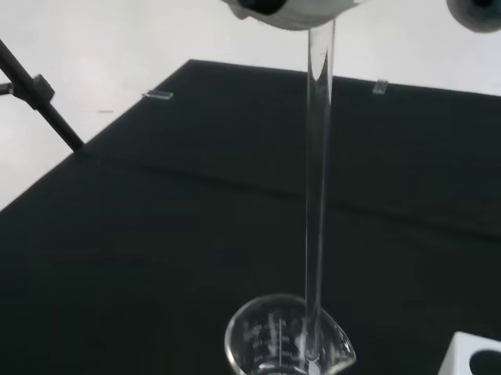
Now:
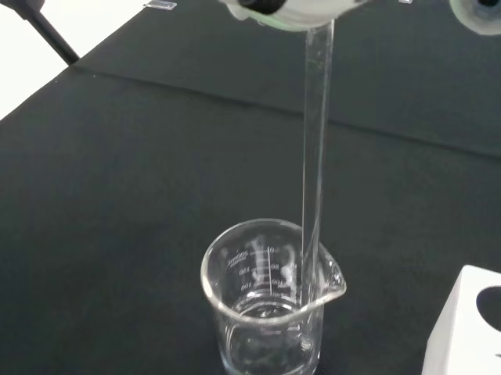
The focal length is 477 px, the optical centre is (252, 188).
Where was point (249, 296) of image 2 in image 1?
[261, 368]
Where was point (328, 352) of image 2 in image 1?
out of view
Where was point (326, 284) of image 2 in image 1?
[337, 354]
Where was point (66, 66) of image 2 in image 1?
[72, 151]
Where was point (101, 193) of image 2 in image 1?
[111, 272]
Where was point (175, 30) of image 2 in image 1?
[173, 118]
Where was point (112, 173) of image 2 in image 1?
[121, 252]
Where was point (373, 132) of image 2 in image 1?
[360, 209]
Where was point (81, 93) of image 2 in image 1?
[87, 177]
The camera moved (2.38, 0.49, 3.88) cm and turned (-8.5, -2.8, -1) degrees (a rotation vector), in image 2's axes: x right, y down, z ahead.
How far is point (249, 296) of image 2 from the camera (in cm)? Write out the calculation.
Same point in image 1: (261, 368)
Lens distortion: small
Corrected for the turn = (261, 368) rotated by (8.5, 2.8, 1) degrees = (281, 291)
Shift in x = 281 - 249 = 32 px
Pixels from centre = 281 - 252 = 29 px
Depth = (focal length × move right - pixels from centre × move ahead) / shift = (477 × 2.38 - 29 × 3.88) / 32 = (1135.26 - 112.52) / 32 = 1022.74 / 32 = 32.0 cm
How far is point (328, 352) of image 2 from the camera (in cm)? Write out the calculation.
Same point in image 1: out of view, so can't triangulate
Estimated depth ≈ 31.6 cm
